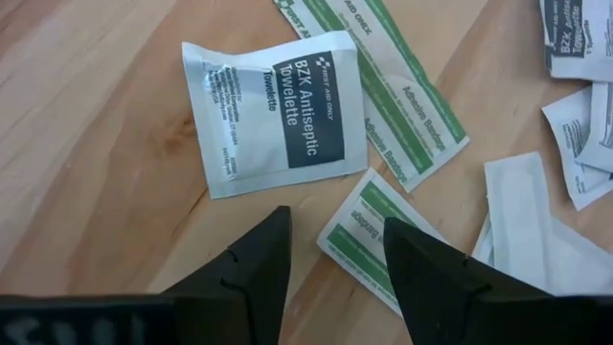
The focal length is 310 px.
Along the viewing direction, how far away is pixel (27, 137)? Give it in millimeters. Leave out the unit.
75
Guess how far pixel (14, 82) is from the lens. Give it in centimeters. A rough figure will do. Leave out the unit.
7
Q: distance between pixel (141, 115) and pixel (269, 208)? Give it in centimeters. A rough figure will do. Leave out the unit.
4
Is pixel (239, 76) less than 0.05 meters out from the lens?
No.
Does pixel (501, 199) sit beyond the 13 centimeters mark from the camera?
No.
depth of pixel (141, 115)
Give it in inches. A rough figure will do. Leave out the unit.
3
